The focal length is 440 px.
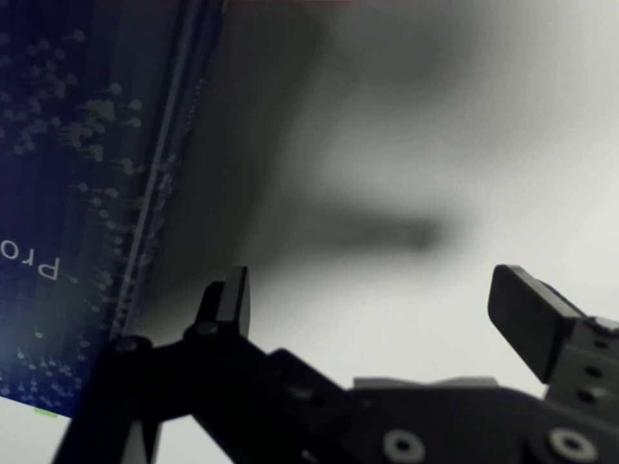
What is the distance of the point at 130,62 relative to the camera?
13.7 cm

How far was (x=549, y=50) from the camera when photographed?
166 millimetres

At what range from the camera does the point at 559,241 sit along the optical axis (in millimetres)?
201

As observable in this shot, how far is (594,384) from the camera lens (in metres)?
0.09

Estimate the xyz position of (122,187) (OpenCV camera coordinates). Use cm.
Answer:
(-6.9, -1.6, 15.8)

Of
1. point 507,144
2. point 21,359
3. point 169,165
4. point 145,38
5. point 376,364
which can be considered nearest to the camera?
point 145,38

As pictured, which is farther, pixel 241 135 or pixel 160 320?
pixel 160 320

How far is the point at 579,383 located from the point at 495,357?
0.15 metres

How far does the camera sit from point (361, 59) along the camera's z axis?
6.61 inches

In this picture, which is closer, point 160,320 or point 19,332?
point 19,332

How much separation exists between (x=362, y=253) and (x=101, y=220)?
114 mm

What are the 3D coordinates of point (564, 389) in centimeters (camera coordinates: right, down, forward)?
(4.9, 3.1, 8.9)

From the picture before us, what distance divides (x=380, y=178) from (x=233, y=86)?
0.236 ft

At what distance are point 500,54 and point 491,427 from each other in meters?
0.14

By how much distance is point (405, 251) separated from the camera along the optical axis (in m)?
0.21

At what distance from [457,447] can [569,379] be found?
1.28 inches

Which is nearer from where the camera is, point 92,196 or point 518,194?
point 92,196

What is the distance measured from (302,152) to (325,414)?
0.409 feet

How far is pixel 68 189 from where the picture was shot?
0.520 ft

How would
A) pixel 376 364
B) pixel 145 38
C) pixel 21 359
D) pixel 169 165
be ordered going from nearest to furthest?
pixel 145 38 → pixel 169 165 → pixel 21 359 → pixel 376 364

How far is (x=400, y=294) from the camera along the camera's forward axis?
21.8 centimetres

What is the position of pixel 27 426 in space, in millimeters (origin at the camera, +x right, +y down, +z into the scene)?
(-188, 130, 284)

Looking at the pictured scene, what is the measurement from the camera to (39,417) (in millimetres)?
278
